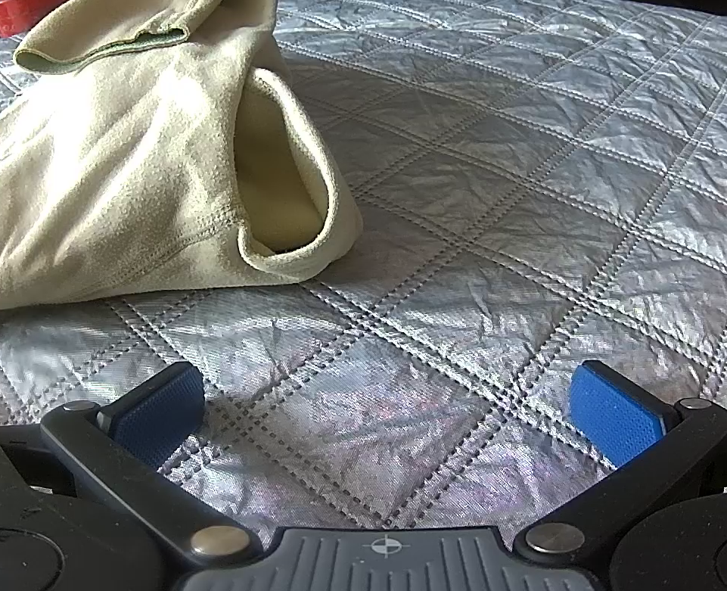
Input: Relative to the spot at pixel (489,296), how far back does the spot at pixel (553,102) sit in centimeters? A rough figure will do.
Output: about 9 cm
Input: Between the spot at pixel (327,27) and the spot at pixel (260,437), what's closest to the camera?
Output: the spot at pixel (260,437)
Input: Distance from the spot at pixel (489,296) to the spot at pixel (327,27) in centimeters? A rough figure will do.
Output: about 26 cm
Input: I want to know how far the spot at pixel (150,125) is from the camera. (Unit: centimeters) A rough figure will do.
Output: about 15 cm
